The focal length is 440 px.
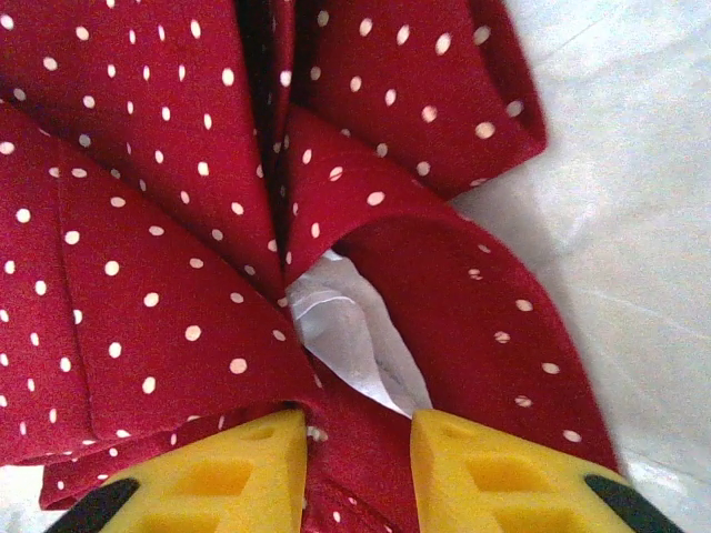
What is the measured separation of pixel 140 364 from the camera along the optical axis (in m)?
0.089

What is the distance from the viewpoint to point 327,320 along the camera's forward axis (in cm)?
11.4

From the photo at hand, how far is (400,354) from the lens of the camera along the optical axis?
11.3 cm

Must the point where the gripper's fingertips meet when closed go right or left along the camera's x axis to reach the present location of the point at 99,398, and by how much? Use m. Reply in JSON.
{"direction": "left", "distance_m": 0.054}

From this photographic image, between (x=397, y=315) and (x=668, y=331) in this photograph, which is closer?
(x=668, y=331)

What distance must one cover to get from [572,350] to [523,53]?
0.063m

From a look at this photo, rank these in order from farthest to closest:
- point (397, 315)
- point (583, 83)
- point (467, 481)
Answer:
point (397, 315) → point (583, 83) → point (467, 481)

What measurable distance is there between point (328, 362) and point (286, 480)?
4.5 cm

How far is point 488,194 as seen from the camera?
0.098 metres

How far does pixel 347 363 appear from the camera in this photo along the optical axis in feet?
0.373

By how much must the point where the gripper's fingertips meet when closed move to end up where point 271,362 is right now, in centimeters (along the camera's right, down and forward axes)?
(-1.8, -1.6, -0.3)

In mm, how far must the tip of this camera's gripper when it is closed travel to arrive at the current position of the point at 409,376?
26

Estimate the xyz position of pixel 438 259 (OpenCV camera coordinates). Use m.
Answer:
(0.020, -0.002, 0.101)

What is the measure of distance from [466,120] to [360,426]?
77mm

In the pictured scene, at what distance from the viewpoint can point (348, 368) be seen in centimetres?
11.4

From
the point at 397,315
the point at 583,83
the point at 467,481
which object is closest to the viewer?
the point at 467,481

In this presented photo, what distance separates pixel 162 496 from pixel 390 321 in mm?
67

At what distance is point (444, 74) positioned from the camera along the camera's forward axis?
0.093 metres

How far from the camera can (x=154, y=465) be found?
0.067m

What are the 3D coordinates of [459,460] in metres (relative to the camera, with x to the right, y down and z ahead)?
(0.017, 0.030, 0.068)

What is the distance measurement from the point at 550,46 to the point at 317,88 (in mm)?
54

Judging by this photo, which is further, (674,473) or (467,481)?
(674,473)

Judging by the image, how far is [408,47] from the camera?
9.6 centimetres

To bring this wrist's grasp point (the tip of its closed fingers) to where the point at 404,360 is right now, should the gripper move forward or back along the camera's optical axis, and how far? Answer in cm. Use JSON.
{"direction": "forward", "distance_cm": 2.1}

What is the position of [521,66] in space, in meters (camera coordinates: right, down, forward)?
(0.035, -0.041, 0.088)

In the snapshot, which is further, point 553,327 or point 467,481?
point 553,327
